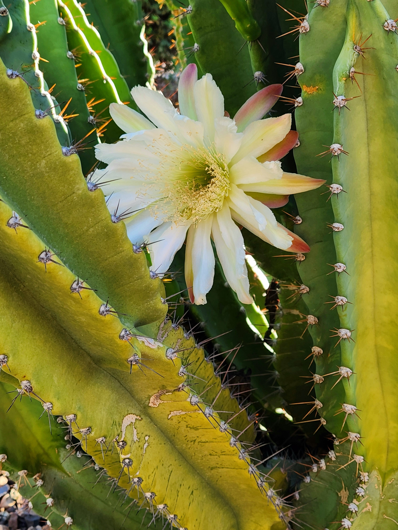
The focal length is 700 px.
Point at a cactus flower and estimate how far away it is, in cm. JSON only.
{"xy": [202, 178], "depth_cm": 46.2}
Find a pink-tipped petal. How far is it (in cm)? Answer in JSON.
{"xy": [187, 91], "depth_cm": 45.0}
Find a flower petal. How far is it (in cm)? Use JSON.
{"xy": [230, 252], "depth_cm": 43.6}
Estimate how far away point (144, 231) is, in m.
0.456
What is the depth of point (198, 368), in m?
0.478
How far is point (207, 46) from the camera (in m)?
0.513
